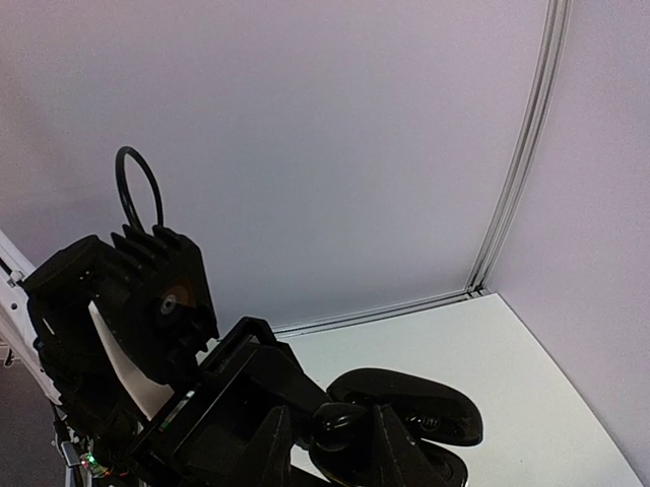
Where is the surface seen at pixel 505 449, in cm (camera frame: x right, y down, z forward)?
(27.9, 32.5, 42.5)

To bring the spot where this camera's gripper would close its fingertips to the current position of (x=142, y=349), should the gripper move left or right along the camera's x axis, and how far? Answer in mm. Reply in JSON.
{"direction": "left", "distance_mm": 56}

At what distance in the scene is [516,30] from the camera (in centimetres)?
45.1

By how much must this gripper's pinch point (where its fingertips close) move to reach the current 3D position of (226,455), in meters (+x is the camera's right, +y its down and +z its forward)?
(-0.039, 0.027, 0.017)

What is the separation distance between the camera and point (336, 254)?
601 mm

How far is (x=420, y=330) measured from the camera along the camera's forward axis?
63.5 centimetres

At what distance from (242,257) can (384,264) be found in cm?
27.0

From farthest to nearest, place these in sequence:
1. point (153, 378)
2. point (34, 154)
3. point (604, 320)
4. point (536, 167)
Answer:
point (536, 167) → point (604, 320) → point (34, 154) → point (153, 378)

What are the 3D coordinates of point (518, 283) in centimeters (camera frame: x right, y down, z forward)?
(41.3, 8.9, 66.6)

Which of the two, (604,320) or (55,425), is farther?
(604,320)

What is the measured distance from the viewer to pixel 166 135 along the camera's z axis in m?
0.398

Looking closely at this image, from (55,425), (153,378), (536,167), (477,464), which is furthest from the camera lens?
(536,167)

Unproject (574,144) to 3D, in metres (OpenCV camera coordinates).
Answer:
(0.439, -0.174, 0.489)

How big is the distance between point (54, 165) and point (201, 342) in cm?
42.8

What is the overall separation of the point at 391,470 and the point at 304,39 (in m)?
0.444

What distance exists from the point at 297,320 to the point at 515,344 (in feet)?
1.460

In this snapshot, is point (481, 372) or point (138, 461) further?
point (481, 372)

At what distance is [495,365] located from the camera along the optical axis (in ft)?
1.854

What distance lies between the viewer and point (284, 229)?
21.26 inches

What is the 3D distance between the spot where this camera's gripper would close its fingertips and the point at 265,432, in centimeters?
2.5

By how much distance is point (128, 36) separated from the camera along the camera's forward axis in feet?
1.018

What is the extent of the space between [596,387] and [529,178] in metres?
0.430

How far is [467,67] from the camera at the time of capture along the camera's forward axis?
470mm

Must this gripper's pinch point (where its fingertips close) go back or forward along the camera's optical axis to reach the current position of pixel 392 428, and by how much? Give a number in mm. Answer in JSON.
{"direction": "back", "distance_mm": 17}

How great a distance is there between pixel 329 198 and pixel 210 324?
0.429m

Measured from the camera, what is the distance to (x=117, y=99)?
349 millimetres

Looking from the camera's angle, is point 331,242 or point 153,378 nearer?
point 153,378
